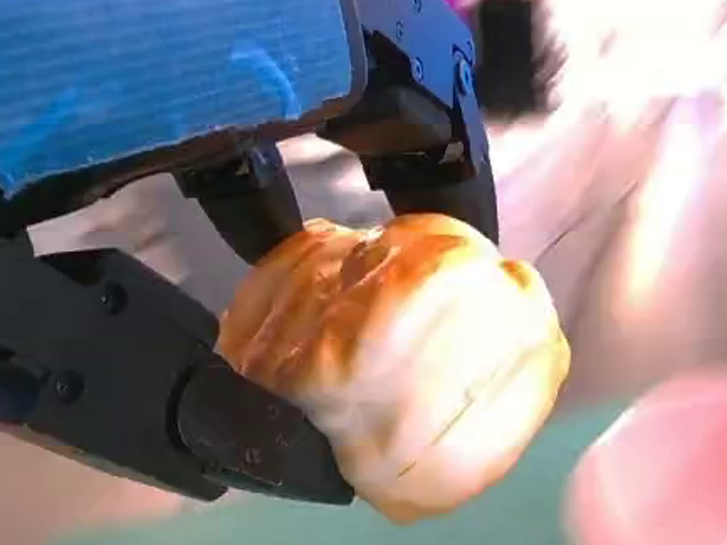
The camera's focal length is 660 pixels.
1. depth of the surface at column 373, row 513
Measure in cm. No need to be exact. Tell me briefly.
Roughly 38cm.
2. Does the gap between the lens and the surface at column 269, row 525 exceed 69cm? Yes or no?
No.
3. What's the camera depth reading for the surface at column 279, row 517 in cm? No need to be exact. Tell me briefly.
Roughly 39cm from the viewpoint.
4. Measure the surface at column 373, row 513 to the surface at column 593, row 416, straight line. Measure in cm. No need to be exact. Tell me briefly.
Around 18cm, point to point.
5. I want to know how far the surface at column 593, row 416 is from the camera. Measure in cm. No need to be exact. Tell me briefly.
Approximately 47cm.
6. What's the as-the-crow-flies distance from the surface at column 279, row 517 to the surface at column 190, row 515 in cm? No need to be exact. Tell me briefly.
Around 6cm, point to point.
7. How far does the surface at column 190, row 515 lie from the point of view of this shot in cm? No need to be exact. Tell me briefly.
It's about 40cm away.
